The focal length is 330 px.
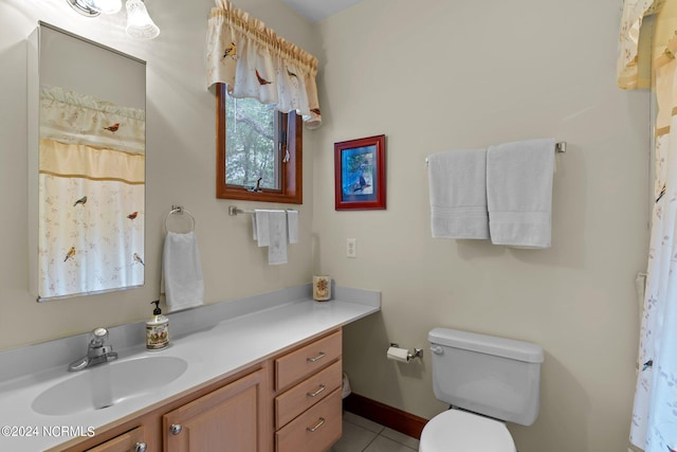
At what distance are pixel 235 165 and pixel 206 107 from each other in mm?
340

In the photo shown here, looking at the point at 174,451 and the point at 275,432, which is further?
the point at 275,432

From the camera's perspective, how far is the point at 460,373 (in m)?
1.58

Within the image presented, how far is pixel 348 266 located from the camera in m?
2.13

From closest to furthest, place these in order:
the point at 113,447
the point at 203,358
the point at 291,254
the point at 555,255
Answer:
the point at 113,447 < the point at 203,358 < the point at 555,255 < the point at 291,254

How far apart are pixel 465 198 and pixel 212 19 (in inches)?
60.7

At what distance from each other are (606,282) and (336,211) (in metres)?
1.43

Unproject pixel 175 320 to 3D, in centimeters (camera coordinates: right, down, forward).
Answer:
(-75, 43, 150)

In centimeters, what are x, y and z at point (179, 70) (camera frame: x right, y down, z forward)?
(-75, -73, 154)

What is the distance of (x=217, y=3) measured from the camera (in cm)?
162

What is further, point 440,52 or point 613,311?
point 440,52

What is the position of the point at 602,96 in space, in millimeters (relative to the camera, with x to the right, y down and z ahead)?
(1119, -547, 1389)

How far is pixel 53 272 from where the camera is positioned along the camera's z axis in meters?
1.13

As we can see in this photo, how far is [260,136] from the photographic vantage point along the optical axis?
2.03 m

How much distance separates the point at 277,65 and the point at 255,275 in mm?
1245

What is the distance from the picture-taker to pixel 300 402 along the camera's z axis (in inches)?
56.6

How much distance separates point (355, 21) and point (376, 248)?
56.6 inches

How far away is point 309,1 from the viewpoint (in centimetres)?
205

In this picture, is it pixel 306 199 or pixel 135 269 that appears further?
pixel 306 199

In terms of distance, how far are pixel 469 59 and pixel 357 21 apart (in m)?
0.80

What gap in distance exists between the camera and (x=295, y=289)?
83.9 inches

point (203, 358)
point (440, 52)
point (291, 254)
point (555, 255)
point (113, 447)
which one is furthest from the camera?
point (291, 254)

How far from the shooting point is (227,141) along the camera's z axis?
1.81 meters
